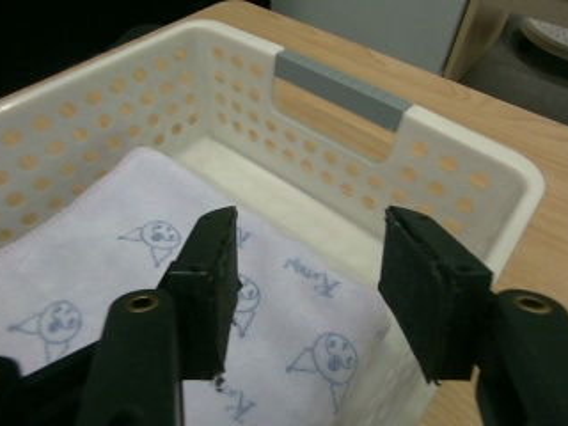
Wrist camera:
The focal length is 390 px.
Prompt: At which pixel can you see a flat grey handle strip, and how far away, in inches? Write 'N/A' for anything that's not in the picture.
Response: (343, 87), 7.6 in

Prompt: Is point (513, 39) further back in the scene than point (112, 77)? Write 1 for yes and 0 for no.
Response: 1

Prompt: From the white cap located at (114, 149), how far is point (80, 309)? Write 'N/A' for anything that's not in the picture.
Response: N/A

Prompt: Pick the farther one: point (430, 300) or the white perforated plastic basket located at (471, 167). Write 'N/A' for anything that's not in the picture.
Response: The white perforated plastic basket located at (471, 167) sits farther back.

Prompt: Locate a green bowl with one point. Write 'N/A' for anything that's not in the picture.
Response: N/A

